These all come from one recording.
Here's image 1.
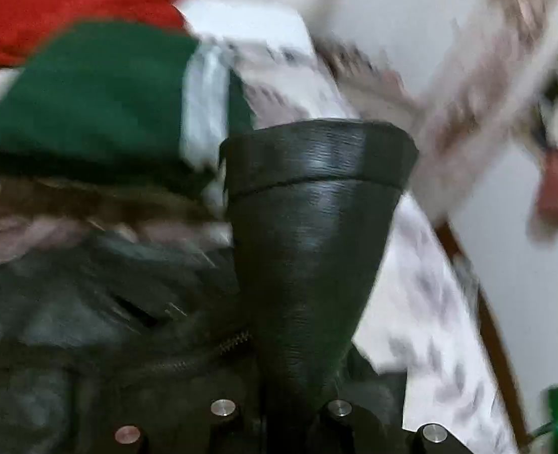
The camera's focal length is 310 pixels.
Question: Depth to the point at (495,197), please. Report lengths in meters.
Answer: 1.15

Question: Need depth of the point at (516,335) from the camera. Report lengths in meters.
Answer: 0.95

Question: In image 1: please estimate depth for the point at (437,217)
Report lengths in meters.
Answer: 1.34

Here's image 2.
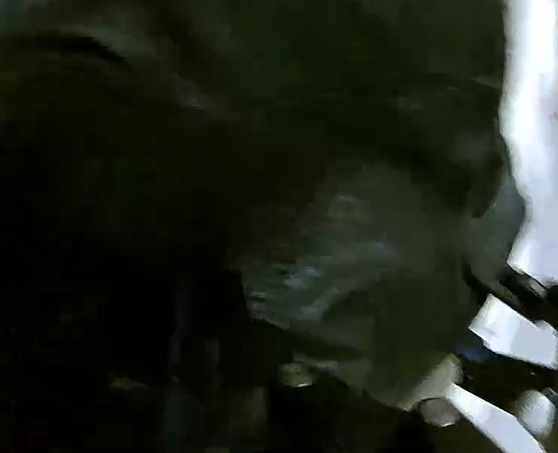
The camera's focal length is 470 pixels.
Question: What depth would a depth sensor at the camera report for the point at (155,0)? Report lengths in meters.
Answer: 0.14

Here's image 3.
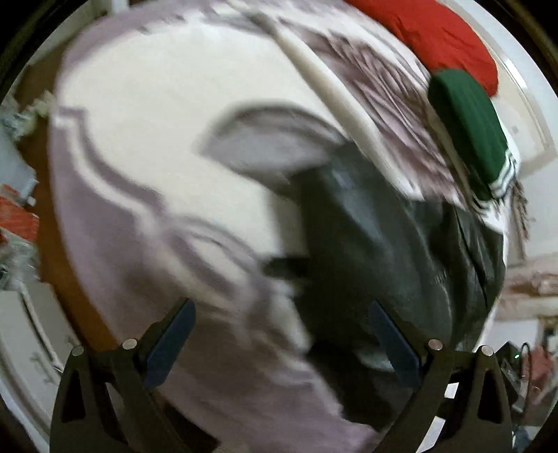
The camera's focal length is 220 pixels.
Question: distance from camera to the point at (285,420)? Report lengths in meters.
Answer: 0.17

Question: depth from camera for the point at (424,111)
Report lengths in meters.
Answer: 0.36

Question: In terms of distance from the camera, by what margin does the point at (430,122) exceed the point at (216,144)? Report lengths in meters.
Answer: 0.16

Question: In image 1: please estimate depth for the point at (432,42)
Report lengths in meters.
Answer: 1.33

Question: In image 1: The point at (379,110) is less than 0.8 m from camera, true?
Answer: No

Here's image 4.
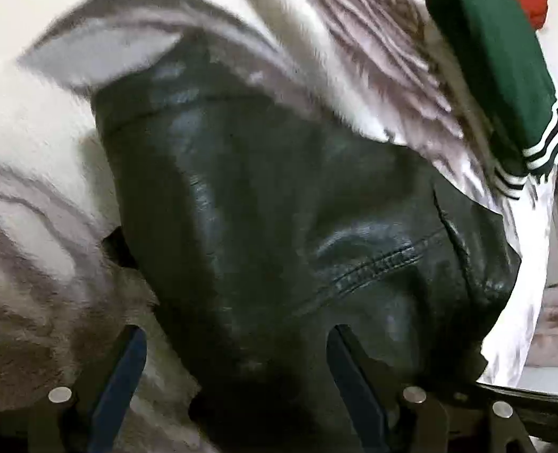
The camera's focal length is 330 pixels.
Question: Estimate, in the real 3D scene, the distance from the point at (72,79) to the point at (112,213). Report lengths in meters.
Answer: 0.08

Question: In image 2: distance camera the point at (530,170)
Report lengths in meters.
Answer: 0.65

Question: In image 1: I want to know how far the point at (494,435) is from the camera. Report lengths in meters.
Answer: 0.35

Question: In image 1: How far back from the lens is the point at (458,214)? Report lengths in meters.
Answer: 1.36

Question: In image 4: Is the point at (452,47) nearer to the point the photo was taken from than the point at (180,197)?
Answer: No

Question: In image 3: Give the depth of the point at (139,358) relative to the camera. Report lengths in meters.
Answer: 0.06

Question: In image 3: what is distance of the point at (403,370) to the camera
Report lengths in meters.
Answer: 0.07

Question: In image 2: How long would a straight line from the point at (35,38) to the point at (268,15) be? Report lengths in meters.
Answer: 0.08

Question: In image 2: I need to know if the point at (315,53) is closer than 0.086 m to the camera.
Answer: No

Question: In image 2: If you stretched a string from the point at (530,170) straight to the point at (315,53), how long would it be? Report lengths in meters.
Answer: 0.62

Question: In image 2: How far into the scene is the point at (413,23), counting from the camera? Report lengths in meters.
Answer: 0.19

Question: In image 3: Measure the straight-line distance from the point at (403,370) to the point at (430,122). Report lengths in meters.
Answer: 0.53

